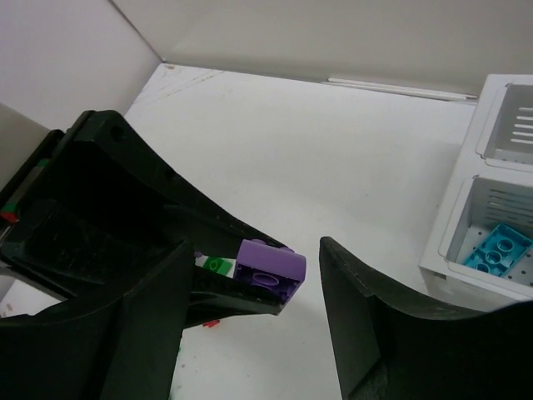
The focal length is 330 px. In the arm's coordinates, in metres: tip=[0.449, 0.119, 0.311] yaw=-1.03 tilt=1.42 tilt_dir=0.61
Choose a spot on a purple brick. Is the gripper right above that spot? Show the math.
Purple brick: pixel (275, 270)
Spot straight below the gripper: (259, 246)
Gap right in the image ≈ 0.006 m
Gap up in the image ≈ -0.012 m
Image right, in the arm's axes = (cos(yaw), sin(yaw)) = (cos(-1.03), sin(-1.03)) = (0.515, -0.857)
Image up, in the arm's axes = (-sin(yaw), cos(yaw)) = (0.857, 0.515)
Move = gap right × image right + gap up × image up = 0.006 × (0.515, -0.857) + (-0.012) × (0.857, 0.515) = (-0.007, -0.011) m
New position = tip + move = (0.449, 0.119) + (-0.007, -0.011) = (0.442, 0.108) m
Length of the move = √((-0.007)² + (-0.011)²) = 0.013 m
Lined up (within 0.02 m)? 0.013 < 0.02, so yes
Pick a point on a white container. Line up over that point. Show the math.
White container: pixel (489, 192)
Spot straight below the gripper: (259, 246)
Gap right in the image ≈ 0.132 m
Gap up in the image ≈ 0.085 m
Image right, in the arm's axes = (cos(yaw), sin(yaw)) = (cos(-1.03), sin(-1.03)) = (0.515, -0.857)
Image up, in the arm's axes = (-sin(yaw), cos(yaw)) = (0.857, 0.515)
Move = gap right × image right + gap up × image up = 0.132 × (0.515, -0.857) + 0.085 × (0.857, 0.515) = (0.141, -0.069) m
New position = tip + move = (0.449, 0.119) + (0.141, -0.069) = (0.590, 0.050) m
Length of the move = √(0.141² + (-0.069)²) = 0.157 m
Lined up before moving (within 0.02 m)? 0.157 ≥ 0.02, so no
